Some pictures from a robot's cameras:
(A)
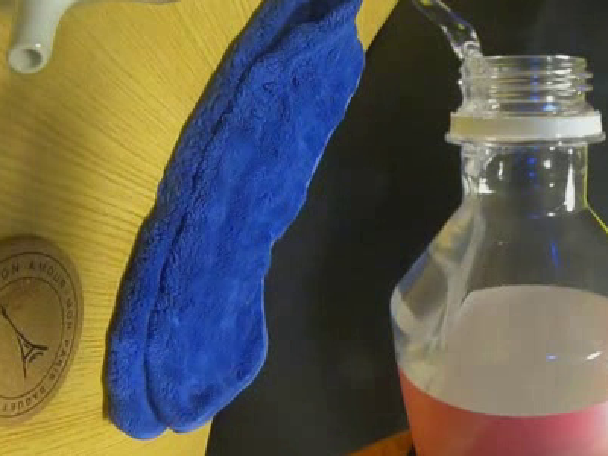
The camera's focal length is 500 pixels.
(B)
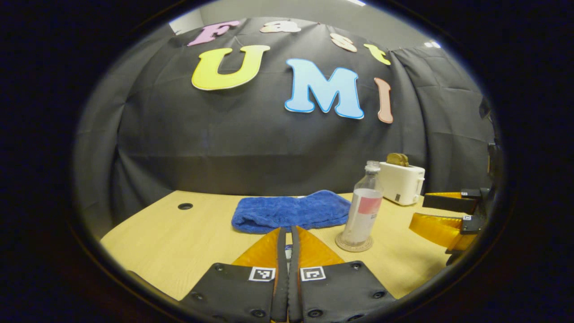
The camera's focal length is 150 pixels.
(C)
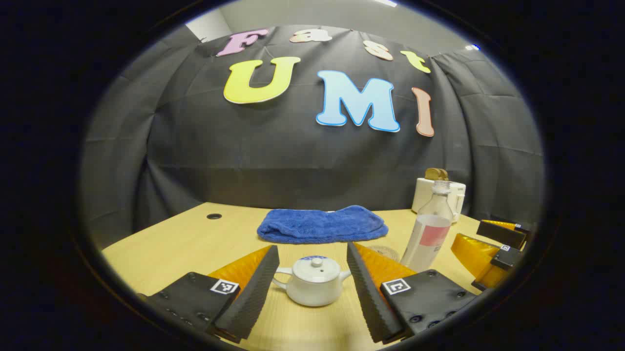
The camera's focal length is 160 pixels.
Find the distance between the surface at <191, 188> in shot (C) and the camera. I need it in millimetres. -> 567
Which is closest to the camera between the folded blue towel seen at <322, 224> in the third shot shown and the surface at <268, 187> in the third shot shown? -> folded blue towel seen at <322, 224> in the third shot shown
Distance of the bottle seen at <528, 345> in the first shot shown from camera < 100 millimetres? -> Yes.
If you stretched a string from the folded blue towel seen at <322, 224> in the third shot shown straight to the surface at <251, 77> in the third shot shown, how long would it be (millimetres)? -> 765
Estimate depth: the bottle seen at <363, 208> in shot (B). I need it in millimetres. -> 230
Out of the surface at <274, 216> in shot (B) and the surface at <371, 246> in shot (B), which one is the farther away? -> surface at <274, 216> in shot (B)
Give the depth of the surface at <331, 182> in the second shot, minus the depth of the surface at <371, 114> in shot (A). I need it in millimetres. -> 154
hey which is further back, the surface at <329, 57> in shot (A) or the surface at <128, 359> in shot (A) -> surface at <329, 57> in shot (A)
